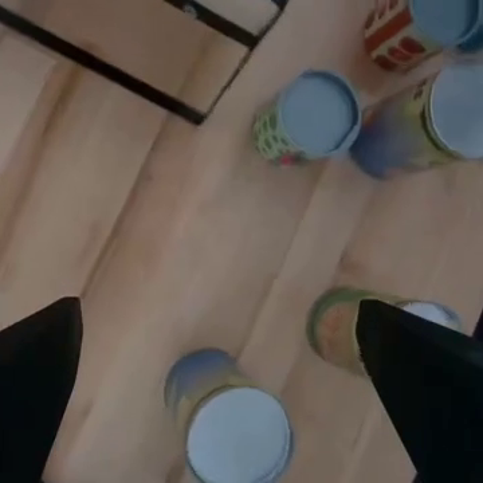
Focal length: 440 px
is the gripper right of the silver-topped can seen at column 440, row 125
(Y/N)
N

